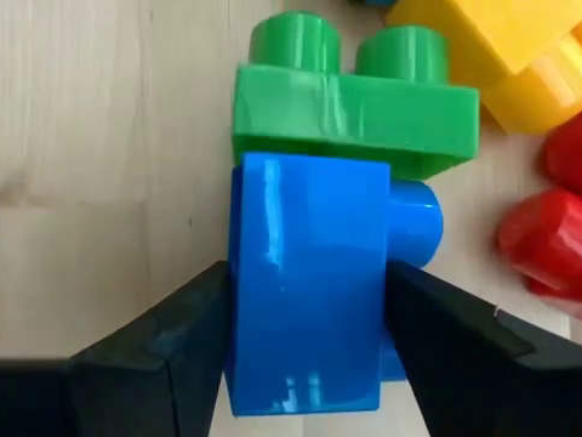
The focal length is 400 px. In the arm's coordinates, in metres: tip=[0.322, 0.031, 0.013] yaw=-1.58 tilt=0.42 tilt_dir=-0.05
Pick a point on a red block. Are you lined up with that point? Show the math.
Red block: at (577, 234)
Where the gripper would land: (305, 285)
Error right in the image ≈ 0.074 m
Error up in the image ≈ 0.015 m
Image right, in the arm's axes = (cos(yaw), sin(yaw)) = (cos(-1.58), sin(-1.58)) = (-0.009, -1.000)
Image up, in the arm's axes = (-sin(yaw), cos(yaw)) = (1.000, -0.009)
Move = error right × image right + error up × image up = 0.074 × (-0.009, -1.000) + 0.015 × (1.000, -0.009) = (0.014, -0.074) m
Target = tip + move = (0.322, 0.031) + (0.014, -0.074) = (0.336, -0.043) m
Length of the move = √(0.014² + (-0.074)²) = 0.075 m
Lined up (within 0.02 m)? 0.075 ≥ 0.02, so no
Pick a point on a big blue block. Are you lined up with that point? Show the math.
Big blue block: at (324, 217)
Where the gripper would land: (305, 285)
Error right in the image ≈ 0.002 m
Error up in the image ≈ 0.018 m
Image right, in the arm's axes = (cos(yaw), sin(yaw)) = (cos(-1.58), sin(-1.58)) = (-0.009, -1.000)
Image up, in the arm's axes = (-sin(yaw), cos(yaw)) = (1.000, -0.009)
Move = error right × image right + error up × image up = 0.002 × (-0.009, -1.000) + 0.018 × (1.000, -0.009) = (0.018, -0.002) m
Target = tip + move = (0.322, 0.031) + (0.018, -0.002) = (0.340, 0.029) m
Length of the move = √(0.018² + (-0.002)²) = 0.018 m
Lined up (within 0.02 m)? 0.018 < 0.02, so yes
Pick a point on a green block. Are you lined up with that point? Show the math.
Green block: at (386, 114)
Where the gripper would land: (305, 285)
Error right in the image ≈ 0.018 m
Error up in the image ≈ 0.043 m
Image right, in the arm's axes = (cos(yaw), sin(yaw)) = (cos(-1.58), sin(-1.58)) = (-0.009, -1.000)
Image up, in the arm's axes = (-sin(yaw), cos(yaw)) = (1.000, -0.009)
Move = error right × image right + error up × image up = 0.018 × (-0.009, -1.000) + 0.043 × (1.000, -0.009) = (0.043, -0.018) m
Target = tip + move = (0.322, 0.031) + (0.043, -0.018) = (0.365, 0.013) m
Length of the move = √(0.043² + (-0.018)²) = 0.047 m
Lined up (within 0.02 m)? 0.047 ≥ 0.02, so no
